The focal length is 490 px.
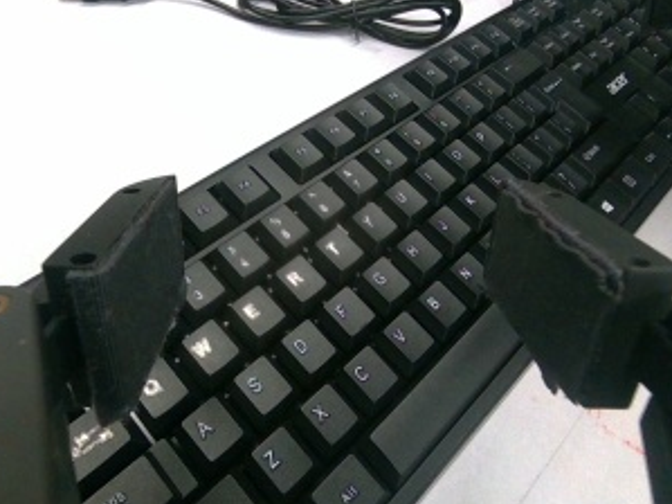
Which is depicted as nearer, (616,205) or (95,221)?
(95,221)

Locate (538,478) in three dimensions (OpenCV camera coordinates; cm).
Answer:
(6.8, 7.6, 16.8)

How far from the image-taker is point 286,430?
138 millimetres

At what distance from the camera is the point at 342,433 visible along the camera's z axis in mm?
142

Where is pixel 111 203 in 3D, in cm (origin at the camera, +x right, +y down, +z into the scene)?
(-4.4, -0.9, 9.3)

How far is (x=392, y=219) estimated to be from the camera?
0.19 m

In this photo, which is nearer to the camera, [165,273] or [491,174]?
[165,273]

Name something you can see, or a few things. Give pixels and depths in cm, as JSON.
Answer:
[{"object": "letter keys", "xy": [300, 291], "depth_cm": 16.1}]

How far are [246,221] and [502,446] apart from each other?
4.69 inches

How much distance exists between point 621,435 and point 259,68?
0.22 m

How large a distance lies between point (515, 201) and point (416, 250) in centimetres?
7.8

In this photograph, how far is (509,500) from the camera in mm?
162

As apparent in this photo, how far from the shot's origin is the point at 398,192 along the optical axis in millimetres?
192

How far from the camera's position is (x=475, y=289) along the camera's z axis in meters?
0.18

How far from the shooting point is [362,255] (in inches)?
6.85

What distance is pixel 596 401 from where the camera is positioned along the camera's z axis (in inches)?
3.40

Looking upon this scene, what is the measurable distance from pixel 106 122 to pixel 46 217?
0.05 metres

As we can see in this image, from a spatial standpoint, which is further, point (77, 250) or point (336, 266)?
point (336, 266)
